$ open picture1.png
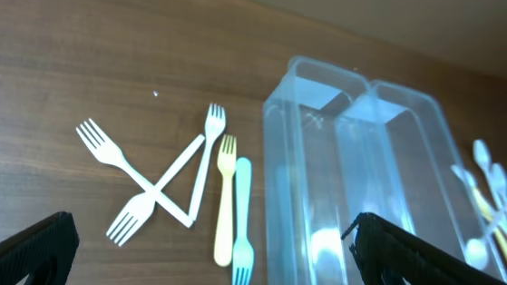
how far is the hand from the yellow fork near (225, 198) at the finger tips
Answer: 274 mm.
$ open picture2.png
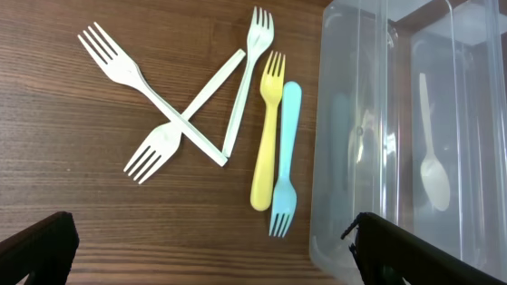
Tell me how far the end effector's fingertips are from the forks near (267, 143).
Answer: 203 mm.
